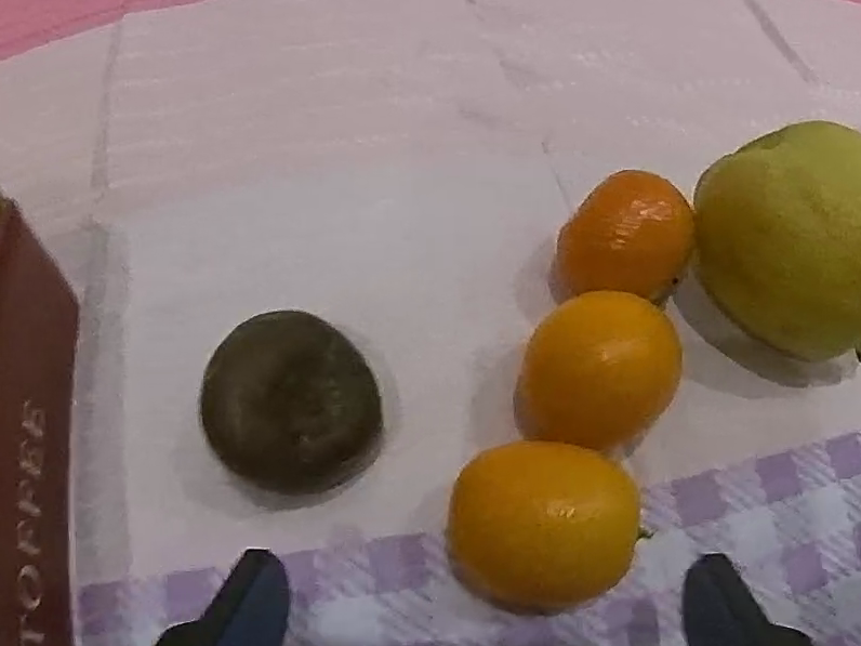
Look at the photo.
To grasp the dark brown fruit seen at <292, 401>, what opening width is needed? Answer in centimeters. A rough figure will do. Close to 4 centimeters.
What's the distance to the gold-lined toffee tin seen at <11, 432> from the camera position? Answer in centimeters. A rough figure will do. The gold-lined toffee tin seen at <11, 432> sits about 12 centimeters away.
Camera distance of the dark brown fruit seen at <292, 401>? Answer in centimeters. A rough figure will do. That's 14 centimeters.
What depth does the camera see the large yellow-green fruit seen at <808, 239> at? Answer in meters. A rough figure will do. About 0.14 meters from the camera.
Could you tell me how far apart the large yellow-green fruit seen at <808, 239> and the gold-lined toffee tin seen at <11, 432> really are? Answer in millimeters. Looks like 190 millimeters.
